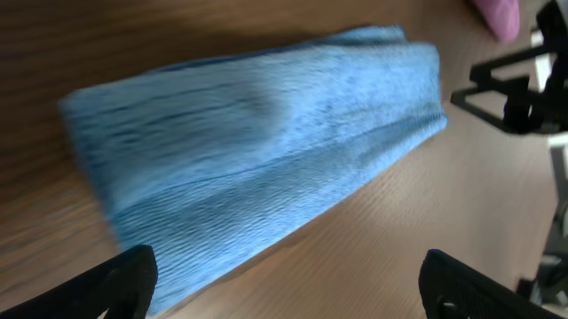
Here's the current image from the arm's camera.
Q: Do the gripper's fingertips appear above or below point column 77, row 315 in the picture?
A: The gripper's fingertips appear above point column 77, row 315 in the picture.
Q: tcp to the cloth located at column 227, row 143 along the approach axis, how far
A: Something like 6.0cm.
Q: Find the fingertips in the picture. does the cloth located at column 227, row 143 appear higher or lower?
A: In the picture, the cloth located at column 227, row 143 appears higher than the fingertips.
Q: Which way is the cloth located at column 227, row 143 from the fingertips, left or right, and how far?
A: Estimate: 2.8cm to the left.
